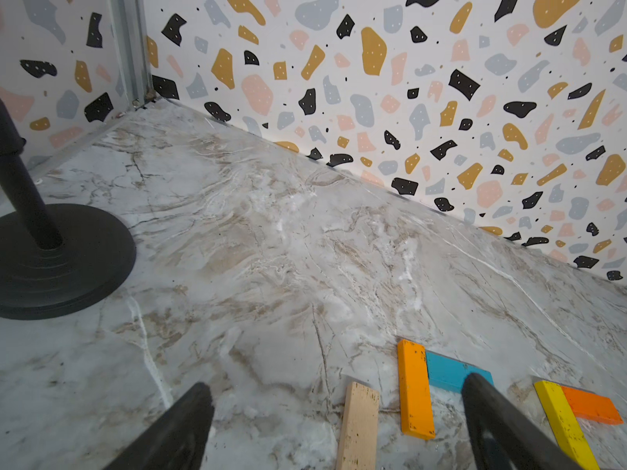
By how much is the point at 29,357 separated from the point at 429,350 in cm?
37.3

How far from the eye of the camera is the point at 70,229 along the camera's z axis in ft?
0.855

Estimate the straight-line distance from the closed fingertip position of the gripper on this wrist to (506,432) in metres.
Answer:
0.054

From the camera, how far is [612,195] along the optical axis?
1.648 ft

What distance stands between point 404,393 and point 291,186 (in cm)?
31.5

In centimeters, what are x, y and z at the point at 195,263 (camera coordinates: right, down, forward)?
(-12.9, 3.0, 29.9)

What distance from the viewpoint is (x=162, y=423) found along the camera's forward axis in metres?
0.077

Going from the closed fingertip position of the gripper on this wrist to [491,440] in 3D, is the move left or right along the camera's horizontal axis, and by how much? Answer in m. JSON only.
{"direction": "right", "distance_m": 0.048}

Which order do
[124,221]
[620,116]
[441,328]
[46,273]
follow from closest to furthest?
[46,273]
[124,221]
[441,328]
[620,116]

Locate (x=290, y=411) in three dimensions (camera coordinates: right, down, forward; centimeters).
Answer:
(-1.9, 14.7, 23.1)

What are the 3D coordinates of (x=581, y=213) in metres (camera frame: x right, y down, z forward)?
(0.573, -0.043, 0.536)

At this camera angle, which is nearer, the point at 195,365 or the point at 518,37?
the point at 195,365

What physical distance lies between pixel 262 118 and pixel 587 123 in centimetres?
57.5

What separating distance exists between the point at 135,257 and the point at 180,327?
0.089 meters

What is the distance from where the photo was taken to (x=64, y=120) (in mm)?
397

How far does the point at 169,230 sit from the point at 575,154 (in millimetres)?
682

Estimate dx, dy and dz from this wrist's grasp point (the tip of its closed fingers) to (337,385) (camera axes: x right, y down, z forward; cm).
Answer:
(1.9, 8.6, 16.3)

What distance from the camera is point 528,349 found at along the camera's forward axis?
0.366 meters

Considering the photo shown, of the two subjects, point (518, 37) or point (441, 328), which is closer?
point (441, 328)

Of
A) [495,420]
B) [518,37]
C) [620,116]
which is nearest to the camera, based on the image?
[495,420]

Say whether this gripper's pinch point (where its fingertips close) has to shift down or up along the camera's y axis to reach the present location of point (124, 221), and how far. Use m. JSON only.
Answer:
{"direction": "up", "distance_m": 0.067}

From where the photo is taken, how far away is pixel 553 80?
1.343ft

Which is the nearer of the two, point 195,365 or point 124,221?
point 195,365

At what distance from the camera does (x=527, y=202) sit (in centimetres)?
54.0

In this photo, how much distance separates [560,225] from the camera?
0.560m

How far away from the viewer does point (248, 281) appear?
30.4 centimetres

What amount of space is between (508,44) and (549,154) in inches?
8.42
